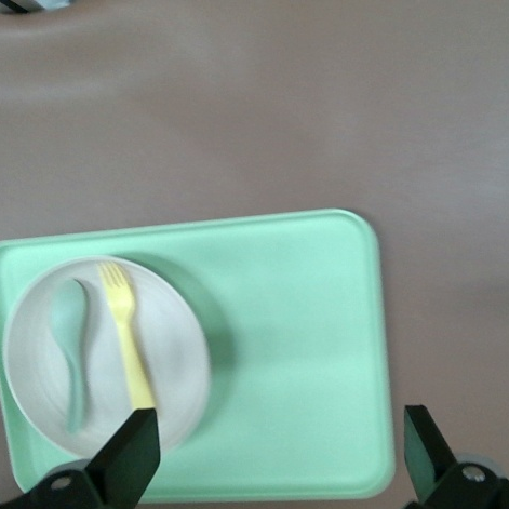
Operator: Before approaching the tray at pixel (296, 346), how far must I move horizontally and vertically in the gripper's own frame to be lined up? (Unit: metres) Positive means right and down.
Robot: 0.001, 0.043
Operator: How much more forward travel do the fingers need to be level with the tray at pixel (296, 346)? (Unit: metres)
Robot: 0.215
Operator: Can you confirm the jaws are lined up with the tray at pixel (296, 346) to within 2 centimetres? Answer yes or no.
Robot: no
